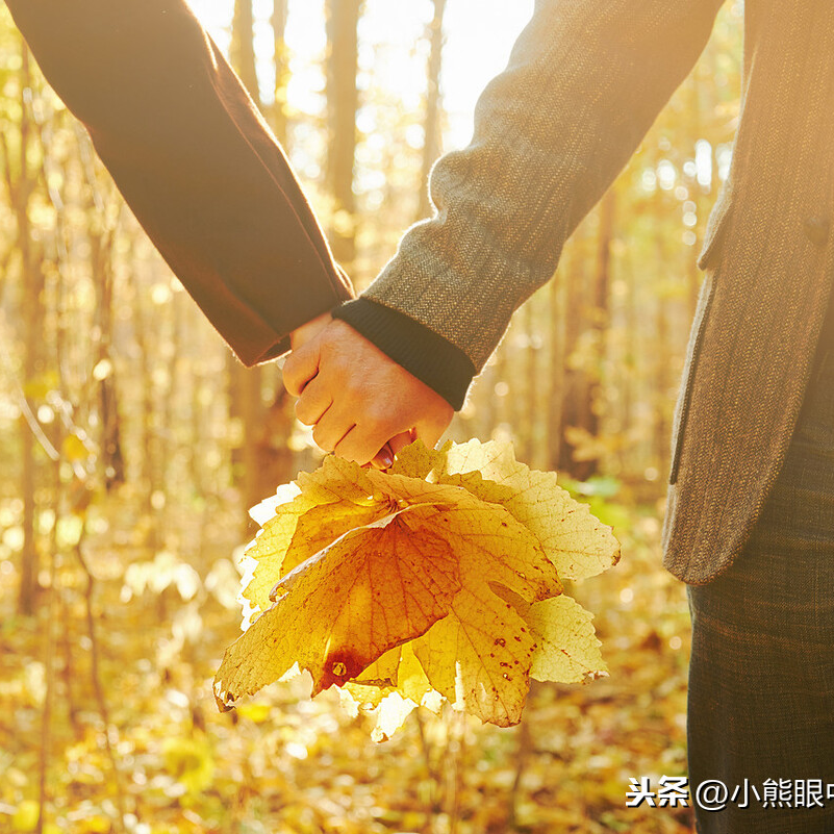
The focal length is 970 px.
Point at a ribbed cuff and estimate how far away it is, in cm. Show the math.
Pixel: (412, 347)
Edges: (347, 302), (469, 386)
Size in pixels = sqrt((469 - 347)^2 + (386 - 302)^2) = 148 px
True size: about 8.5 cm
Depth = focal length * true size / size in pixels = 970 * 8.5 / 148 = 55.7 cm
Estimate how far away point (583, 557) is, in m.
0.411
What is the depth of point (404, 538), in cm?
41.4
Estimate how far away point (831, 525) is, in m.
0.575
